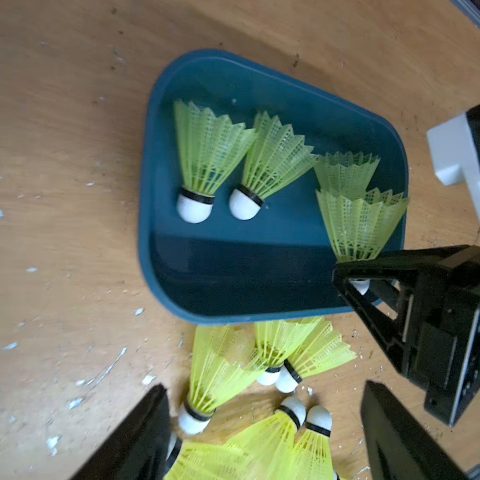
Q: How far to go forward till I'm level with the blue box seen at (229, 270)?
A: about 16.0 cm
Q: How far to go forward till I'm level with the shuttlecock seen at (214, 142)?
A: about 14.6 cm
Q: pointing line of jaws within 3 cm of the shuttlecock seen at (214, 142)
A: no
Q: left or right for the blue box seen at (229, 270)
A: left
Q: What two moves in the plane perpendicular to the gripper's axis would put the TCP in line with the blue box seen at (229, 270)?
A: left by 2.6 cm / down by 6.3 cm
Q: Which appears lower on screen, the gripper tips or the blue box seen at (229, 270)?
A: the gripper tips
